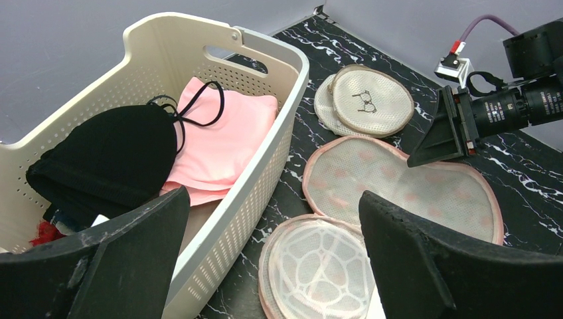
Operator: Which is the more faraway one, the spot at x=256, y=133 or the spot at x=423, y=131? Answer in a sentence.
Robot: Of the spot at x=256, y=133 and the spot at x=423, y=131, the one farther from the camera is the spot at x=423, y=131.
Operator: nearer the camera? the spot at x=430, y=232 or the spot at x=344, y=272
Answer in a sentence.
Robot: Comparing the spot at x=430, y=232 and the spot at x=344, y=272, the smaller distance from the camera belongs to the spot at x=430, y=232.
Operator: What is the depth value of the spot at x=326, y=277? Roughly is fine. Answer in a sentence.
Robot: Seen from the camera, the spot at x=326, y=277 lies at a depth of 0.39 m.
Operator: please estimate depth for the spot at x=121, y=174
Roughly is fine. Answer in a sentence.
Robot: The camera is separated from the spot at x=121, y=174 by 0.30 m.
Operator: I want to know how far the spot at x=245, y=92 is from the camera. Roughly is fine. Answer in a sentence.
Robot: The distance from the camera to the spot at x=245, y=92 is 0.47 m.
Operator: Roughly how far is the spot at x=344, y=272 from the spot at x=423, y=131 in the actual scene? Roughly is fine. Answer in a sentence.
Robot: The distance separating the spot at x=344, y=272 and the spot at x=423, y=131 is roughly 0.33 m.
